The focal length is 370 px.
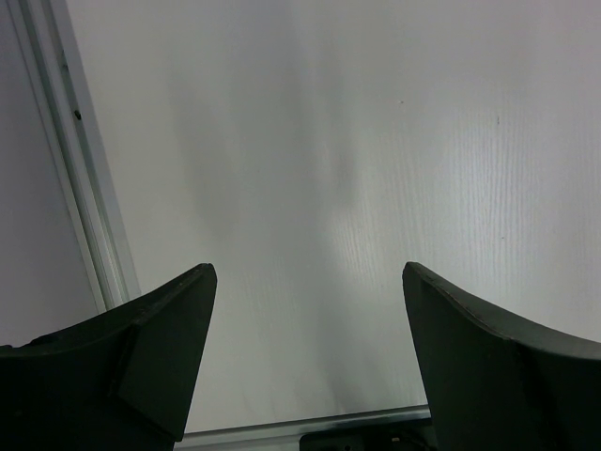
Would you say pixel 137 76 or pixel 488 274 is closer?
pixel 137 76

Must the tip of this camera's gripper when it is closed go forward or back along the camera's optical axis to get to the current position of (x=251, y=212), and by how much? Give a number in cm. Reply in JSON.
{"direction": "forward", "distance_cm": 18.8}

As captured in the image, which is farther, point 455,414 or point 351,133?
point 351,133

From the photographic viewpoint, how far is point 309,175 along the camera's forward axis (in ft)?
1.08

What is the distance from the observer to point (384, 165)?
12.83 inches

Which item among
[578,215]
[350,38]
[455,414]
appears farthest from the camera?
[578,215]

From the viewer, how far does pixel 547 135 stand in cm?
31.7

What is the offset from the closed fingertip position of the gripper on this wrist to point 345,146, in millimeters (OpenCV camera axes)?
(34, -90, 174)

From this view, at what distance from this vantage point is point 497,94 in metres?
0.31

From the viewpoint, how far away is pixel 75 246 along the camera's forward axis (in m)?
0.38

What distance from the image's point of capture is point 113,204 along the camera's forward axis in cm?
34.3

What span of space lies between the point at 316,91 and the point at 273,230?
128 millimetres

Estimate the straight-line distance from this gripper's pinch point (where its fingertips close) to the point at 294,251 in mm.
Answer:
195

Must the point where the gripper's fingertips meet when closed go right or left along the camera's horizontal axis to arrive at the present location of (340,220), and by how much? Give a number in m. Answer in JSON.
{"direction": "right", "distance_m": 0.031}

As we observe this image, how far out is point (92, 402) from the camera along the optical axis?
0.07 metres

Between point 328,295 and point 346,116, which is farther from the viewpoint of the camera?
point 328,295

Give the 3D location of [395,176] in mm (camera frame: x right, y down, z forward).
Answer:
(81, -45, 327)

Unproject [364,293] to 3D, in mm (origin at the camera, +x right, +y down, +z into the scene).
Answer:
(57, 64, 351)

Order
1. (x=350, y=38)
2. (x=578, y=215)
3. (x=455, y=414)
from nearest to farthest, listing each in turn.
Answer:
(x=455, y=414) → (x=350, y=38) → (x=578, y=215)

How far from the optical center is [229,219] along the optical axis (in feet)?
1.11

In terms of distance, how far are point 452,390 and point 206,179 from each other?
28.1 cm

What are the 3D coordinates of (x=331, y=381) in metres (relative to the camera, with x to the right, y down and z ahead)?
(0.027, 0.157, 0.371)

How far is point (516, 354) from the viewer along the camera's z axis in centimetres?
6.7

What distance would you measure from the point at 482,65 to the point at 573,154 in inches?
4.49

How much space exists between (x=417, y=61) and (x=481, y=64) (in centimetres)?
5.4

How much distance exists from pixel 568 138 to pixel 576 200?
0.06 meters

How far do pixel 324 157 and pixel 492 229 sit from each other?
0.17 metres
